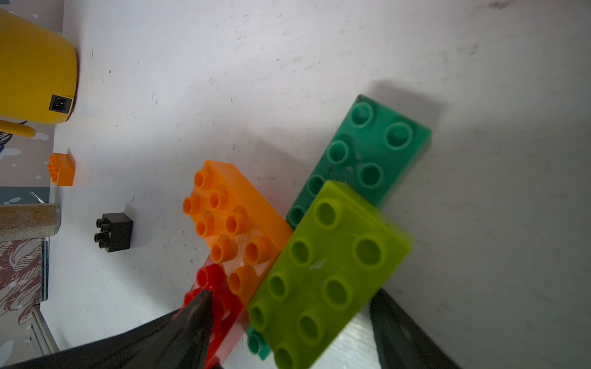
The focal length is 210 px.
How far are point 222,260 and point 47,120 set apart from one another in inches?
21.25

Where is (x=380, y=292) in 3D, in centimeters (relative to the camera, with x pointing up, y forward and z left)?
(-4.5, 9.1, -3.8)

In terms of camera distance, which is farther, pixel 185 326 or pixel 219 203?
pixel 219 203

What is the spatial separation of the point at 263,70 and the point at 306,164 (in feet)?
0.225

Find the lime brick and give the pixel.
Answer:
(326, 271)

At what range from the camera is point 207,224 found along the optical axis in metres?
0.104

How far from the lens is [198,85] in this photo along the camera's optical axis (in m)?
0.177

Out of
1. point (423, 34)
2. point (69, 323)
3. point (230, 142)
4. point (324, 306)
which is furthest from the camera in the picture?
point (69, 323)

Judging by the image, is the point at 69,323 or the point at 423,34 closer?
the point at 423,34

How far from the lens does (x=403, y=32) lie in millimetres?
95

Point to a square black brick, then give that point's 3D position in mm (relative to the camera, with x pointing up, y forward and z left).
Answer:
[114,231], at (-50, 224, 193)

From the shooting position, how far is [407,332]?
0.069m

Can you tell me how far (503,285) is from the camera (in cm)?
7.6

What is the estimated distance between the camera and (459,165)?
0.083m

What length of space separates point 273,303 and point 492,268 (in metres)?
0.083

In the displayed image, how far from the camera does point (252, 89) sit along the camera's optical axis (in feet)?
0.469

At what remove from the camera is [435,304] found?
8.6 cm

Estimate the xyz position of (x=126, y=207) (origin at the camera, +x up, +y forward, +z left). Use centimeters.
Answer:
(-2.8, 24.7, 19.8)

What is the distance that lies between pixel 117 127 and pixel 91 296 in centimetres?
23.3
